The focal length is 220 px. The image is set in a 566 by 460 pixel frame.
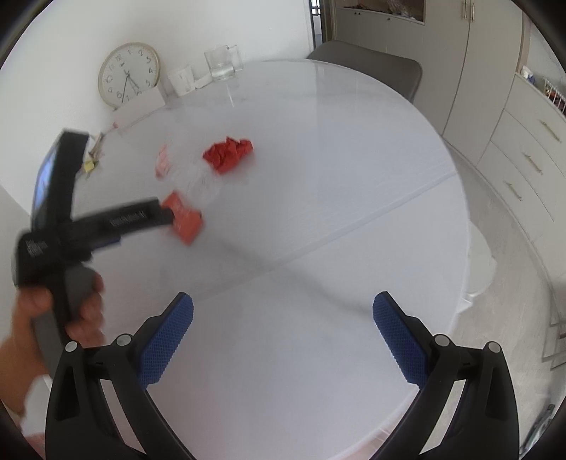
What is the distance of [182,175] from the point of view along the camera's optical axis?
13.62 inches

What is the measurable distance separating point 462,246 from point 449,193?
0.09 metres

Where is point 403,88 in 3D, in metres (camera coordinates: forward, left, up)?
(0.419, -0.323, 0.386)

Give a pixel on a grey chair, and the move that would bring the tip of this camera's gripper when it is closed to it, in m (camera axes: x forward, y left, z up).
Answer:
[375,69], offset (0.344, -0.280, 0.529)

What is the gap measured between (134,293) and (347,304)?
27.5cm

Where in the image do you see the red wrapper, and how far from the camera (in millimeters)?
(230, 154), 309 millimeters

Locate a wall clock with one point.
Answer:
(128,74)

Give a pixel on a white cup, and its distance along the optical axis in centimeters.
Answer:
(182,80), 53.2 centimeters

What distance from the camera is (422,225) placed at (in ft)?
0.79

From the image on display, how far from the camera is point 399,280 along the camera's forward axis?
0.21m

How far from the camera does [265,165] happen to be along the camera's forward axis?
32.7cm

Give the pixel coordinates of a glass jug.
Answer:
(221, 62)

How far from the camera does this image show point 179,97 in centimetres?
57.7

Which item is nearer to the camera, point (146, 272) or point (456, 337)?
point (146, 272)

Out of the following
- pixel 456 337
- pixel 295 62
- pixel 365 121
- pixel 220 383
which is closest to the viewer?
pixel 220 383

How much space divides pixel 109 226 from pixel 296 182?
0.24 m

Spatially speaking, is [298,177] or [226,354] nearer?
[226,354]

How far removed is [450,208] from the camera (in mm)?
246

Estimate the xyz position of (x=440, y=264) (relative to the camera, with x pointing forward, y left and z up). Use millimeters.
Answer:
(211, -192, -37)

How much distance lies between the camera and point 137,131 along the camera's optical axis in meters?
0.51

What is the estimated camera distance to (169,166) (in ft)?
1.21

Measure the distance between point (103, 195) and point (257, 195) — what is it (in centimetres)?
38.8

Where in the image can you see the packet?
(186, 218)
